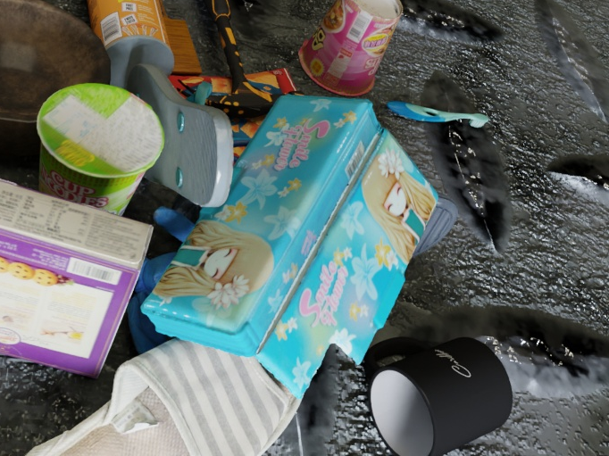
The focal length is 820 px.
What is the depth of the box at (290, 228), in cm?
61.5
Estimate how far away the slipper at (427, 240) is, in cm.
75.3
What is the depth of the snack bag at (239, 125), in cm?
82.7
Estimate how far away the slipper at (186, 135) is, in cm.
68.7
